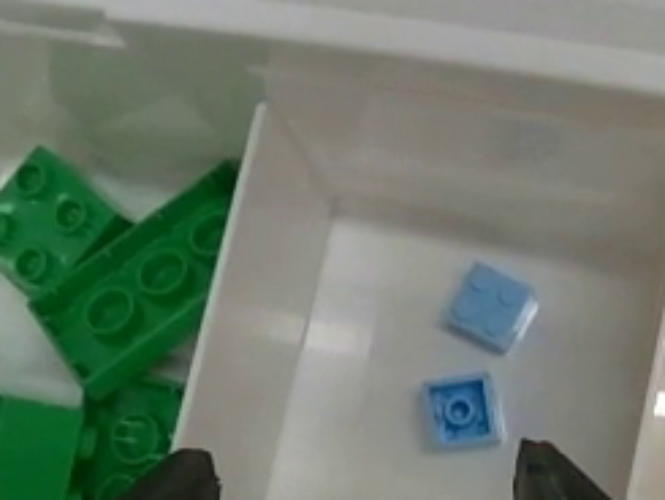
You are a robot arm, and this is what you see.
The direct distance between the green lego located at (44, 221) and the small light blue lego located at (489, 311) works out to 0.12 m.
The green lego located at (44, 221) is approximately 0.03 m in width.
The scene depth at the small light blue lego located at (489, 311) is 0.25 m.
